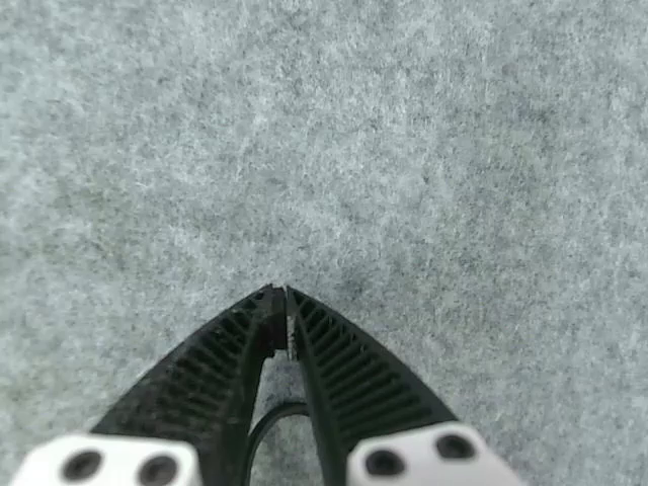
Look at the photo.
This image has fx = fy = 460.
### Between the surface at x=624, y=423 and the surface at x=88, y=139, which is nearer the lens? Format: JSON
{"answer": "surface at x=88, y=139"}

### What is the true 3D distance from the surface at x=547, y=454 to the surface at x=159, y=87 (meters)? Format: JSON
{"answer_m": 0.166}

### If I'm looking through this camera, how far away is the surface at x=97, y=401 (meters)? Format: JSON
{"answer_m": 0.128}

### Distance of the surface at x=246, y=162 from the lens (meters)? Format: JSON
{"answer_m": 0.137}

### is the surface at x=547, y=454 closer than 0.2 meters to the camera
Format: JSON
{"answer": true}

### Find the depth of the surface at x=462, y=82. [meters] Format: JSON
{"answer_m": 0.149}

